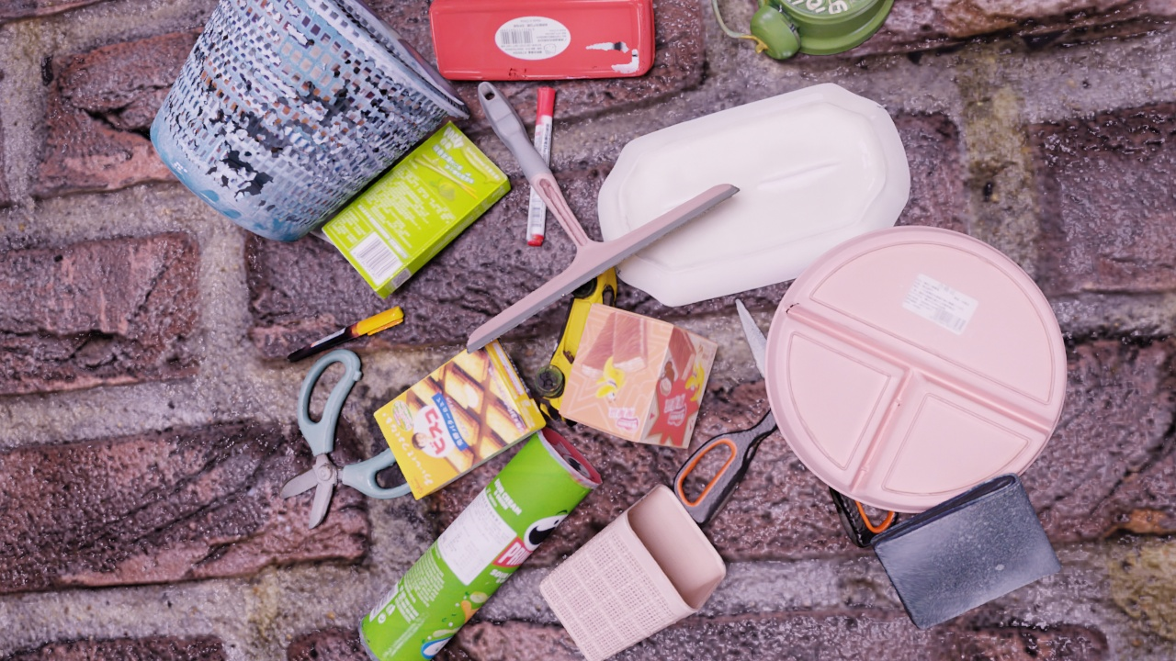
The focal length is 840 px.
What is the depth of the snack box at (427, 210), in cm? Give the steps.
Endpoints: (353, 267), (484, 153)
Physical size ≈ 15.8 cm
Apparent size = √((484 − 353)² + (267 − 153)²) = 174 px
Distance from the camera = focal length × physical size ÷ apparent size = 840 × 15.8 ÷ 174 = 76.3 cm
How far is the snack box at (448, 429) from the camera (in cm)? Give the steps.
Endpoints: (393, 455), (521, 379)
Physical size ≈ 12.7 cm
Apparent size = √((521 − 393)² + (455 − 379)²) = 149 px
Distance from the camera = focal length × physical size ÷ apparent size = 840 × 12.7 ÷ 149 = 71.6 cm
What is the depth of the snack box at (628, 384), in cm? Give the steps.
Endpoints: (573, 360), (702, 398)
Physical size ≈ 10.9 cm
Apparent size = √((702 − 573)² + (398 − 360)²) = 134 px
Distance from the camera = focal length × physical size ÷ apparent size = 840 × 10.9 ÷ 134 = 68.3 cm
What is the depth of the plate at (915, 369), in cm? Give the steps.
Endpoints: (764, 369), (1066, 369)
Physical size ≈ 23.6 cm
Apparent size = 1066 − 764 = 302 px
Distance from the camera = focal length × physical size ÷ apparent size = 840 × 23.6 ÷ 302 = 65.6 cm
